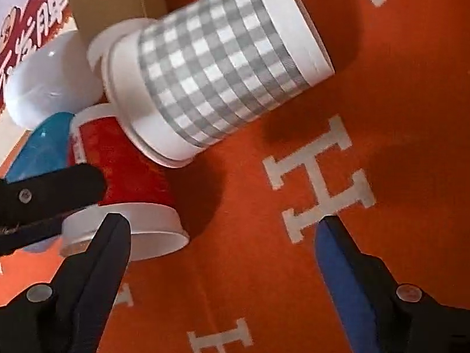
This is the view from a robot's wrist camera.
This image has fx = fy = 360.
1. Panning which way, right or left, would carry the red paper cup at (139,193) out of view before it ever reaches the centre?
right
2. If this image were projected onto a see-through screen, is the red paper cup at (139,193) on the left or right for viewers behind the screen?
right
